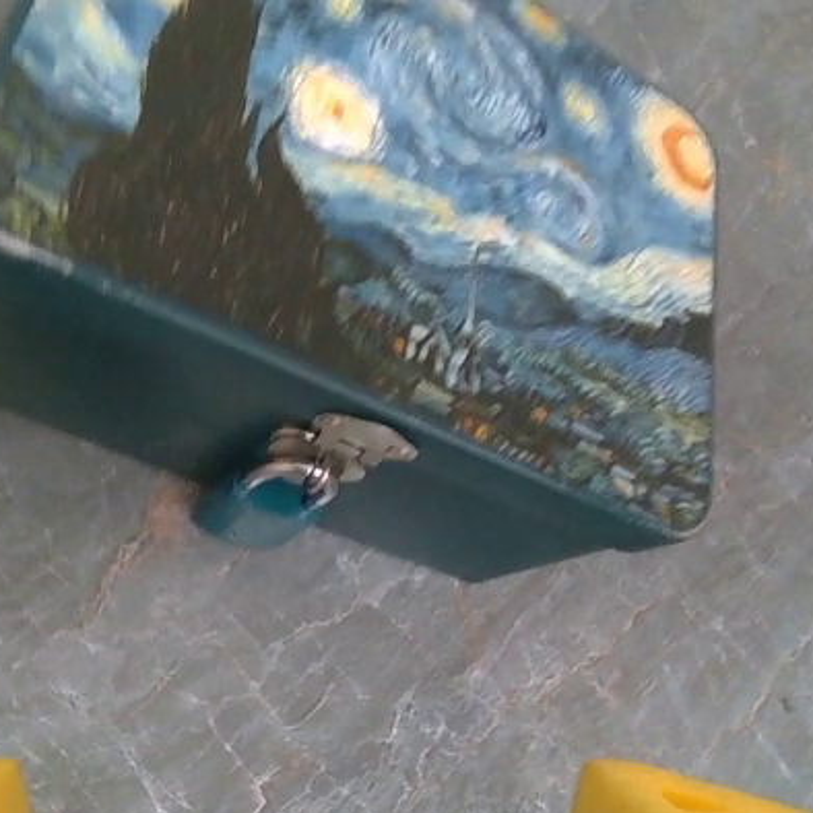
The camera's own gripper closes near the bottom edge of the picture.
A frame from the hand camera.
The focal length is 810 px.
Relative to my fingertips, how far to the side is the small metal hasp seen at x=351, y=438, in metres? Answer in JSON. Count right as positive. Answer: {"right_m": 0.010}
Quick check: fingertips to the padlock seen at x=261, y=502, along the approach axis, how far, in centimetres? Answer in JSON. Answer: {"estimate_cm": 10.3}
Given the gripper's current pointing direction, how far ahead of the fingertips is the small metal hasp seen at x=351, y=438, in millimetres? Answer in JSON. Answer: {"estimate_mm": 82}
